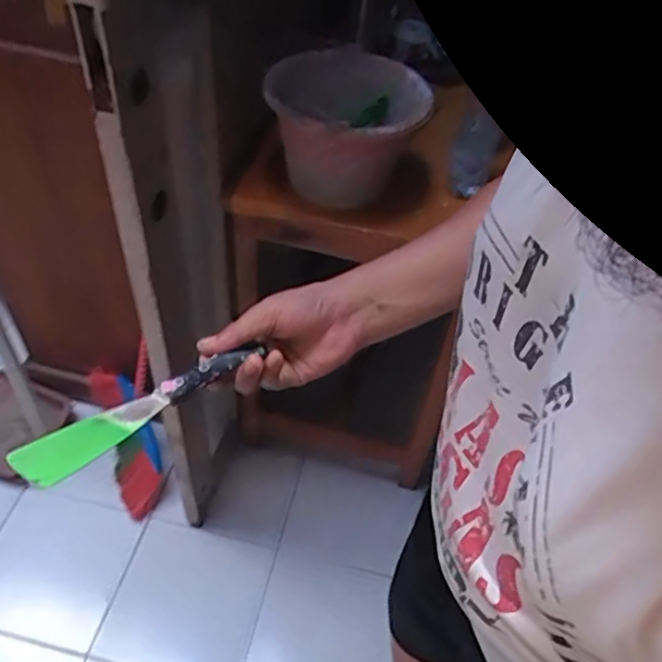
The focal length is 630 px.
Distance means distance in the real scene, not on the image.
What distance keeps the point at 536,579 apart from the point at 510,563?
0.349 feet

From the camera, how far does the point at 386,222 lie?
1.010 metres

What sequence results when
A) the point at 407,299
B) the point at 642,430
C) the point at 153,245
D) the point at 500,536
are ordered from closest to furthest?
the point at 642,430 < the point at 500,536 < the point at 407,299 < the point at 153,245

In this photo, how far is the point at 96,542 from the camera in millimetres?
1397

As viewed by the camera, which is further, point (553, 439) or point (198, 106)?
point (198, 106)

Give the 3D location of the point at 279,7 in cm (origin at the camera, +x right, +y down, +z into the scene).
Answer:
(-8.8, -55.3, 108.2)

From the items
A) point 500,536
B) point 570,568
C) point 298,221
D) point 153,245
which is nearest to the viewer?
point 570,568

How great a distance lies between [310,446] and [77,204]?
0.731m

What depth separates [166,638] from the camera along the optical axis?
128.0cm

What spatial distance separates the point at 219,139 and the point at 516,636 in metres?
0.813

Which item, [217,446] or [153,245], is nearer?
[153,245]

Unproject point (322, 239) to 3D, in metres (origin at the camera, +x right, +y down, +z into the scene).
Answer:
(-0.014, -0.146, 1.013)

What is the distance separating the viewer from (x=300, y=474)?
1.490 m

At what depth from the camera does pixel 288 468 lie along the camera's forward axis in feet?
4.885

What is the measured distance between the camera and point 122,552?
4.525 feet

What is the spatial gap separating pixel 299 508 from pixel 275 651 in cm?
29.8

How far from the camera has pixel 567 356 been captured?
290 mm

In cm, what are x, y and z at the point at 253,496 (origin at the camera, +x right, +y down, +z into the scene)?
(-17.7, 37.9, 145.2)

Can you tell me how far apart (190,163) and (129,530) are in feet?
2.922

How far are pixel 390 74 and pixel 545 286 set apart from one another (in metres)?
0.795

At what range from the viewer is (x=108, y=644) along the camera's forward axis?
1262 millimetres

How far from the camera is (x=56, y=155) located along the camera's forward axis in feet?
3.437

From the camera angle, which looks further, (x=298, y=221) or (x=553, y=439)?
(x=298, y=221)
